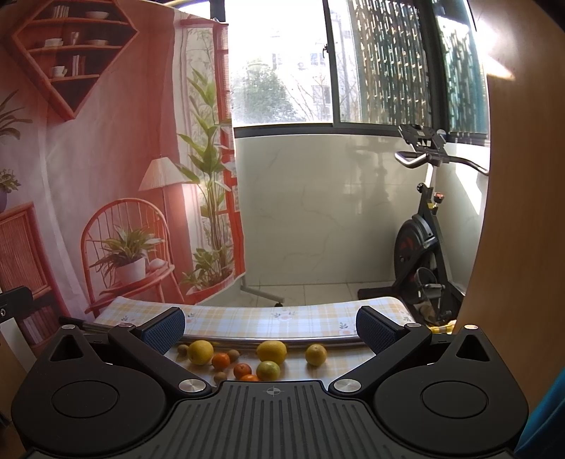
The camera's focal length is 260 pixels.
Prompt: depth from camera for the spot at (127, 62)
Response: 72.1 cm

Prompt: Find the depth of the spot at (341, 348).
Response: 56.2 cm

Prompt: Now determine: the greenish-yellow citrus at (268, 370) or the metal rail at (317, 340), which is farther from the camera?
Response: the metal rail

